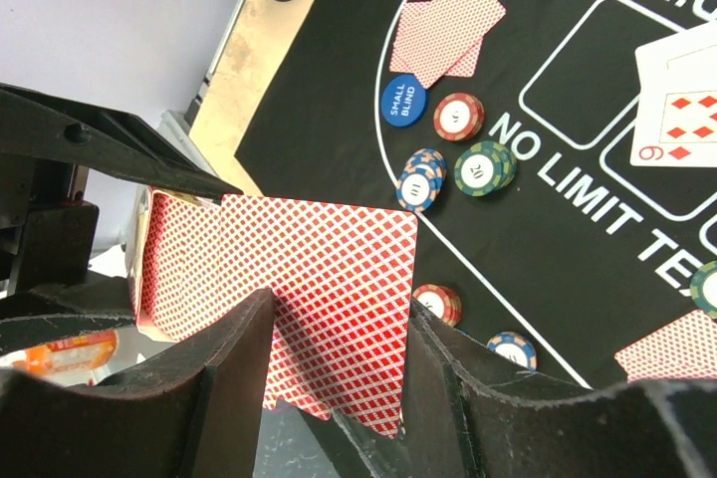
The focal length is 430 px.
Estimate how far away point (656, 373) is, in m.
0.297
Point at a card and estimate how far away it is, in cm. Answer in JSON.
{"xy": [692, 110], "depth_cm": 27.9}
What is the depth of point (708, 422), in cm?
3.1
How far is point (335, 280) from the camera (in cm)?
13.9
